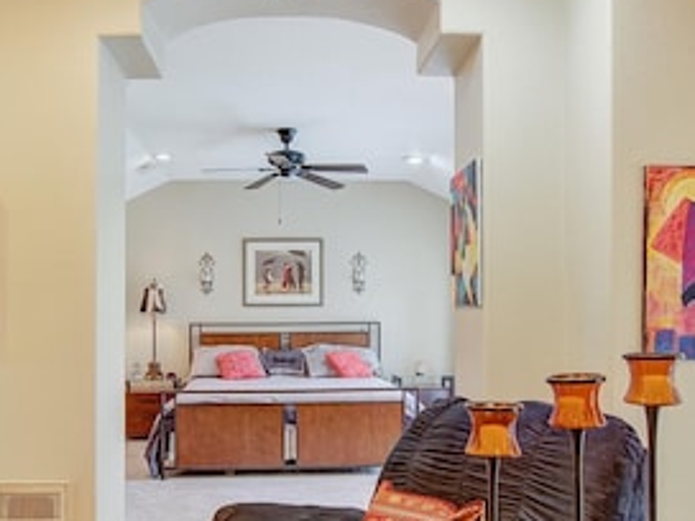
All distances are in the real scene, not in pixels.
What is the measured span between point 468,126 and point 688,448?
1569 millimetres

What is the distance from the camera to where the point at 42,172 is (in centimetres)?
301

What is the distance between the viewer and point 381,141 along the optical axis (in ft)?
21.3

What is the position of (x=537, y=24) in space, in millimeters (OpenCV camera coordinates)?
(743, -934, 3213)

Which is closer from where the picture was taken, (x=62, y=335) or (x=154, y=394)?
(x=62, y=335)

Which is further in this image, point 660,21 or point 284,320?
point 284,320

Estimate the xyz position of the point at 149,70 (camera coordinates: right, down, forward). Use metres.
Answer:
(-0.92, -0.86, 3.50)

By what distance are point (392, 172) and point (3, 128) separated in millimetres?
5048

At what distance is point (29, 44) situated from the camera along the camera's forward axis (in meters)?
3.04

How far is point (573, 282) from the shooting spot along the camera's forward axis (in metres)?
3.08

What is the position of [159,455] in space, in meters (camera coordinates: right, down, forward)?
(-1.44, 1.49, 5.64)

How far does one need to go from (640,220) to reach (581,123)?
480mm

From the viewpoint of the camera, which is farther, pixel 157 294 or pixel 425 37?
pixel 157 294

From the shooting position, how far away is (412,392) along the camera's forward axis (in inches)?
278

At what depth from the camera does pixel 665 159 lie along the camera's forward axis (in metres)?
2.80

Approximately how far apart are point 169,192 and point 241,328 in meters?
1.56

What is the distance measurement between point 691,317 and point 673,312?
2.5 inches

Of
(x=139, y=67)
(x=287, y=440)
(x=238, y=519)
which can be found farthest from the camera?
(x=287, y=440)

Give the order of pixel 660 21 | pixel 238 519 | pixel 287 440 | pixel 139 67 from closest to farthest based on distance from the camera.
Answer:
pixel 238 519
pixel 660 21
pixel 139 67
pixel 287 440

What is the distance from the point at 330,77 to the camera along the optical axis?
4772mm

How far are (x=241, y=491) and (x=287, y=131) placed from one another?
2694 millimetres

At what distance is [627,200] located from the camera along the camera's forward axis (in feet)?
9.08

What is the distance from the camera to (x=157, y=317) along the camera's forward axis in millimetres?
7607
